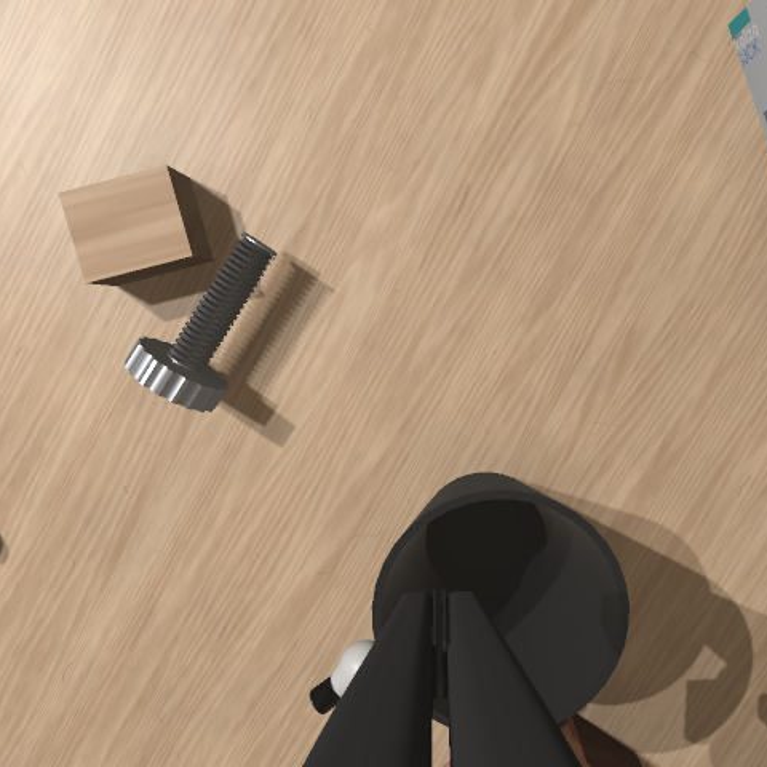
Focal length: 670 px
State the lateral offset of point [580, 93] with respect to the gripper tips. Reply in plain English. Roughly 59 mm right.
Looking at this frame, how far are the fingertips from the block seen at [136, 226]? Reply in plain English. Something like 195 mm.
the move, not forward, that aims the claw at the bulb? Reply in plain English. Shift 41 mm left and 91 mm down.
For a straight-on approach to the bolt, what lateral and vertical repositioning does the gripper need first? Reply in plain English. The move is 91 mm left and 53 mm up.
I need to center on the cup seen at [518, 582]. Shift left or right? Reply in plain English. Looks like right.
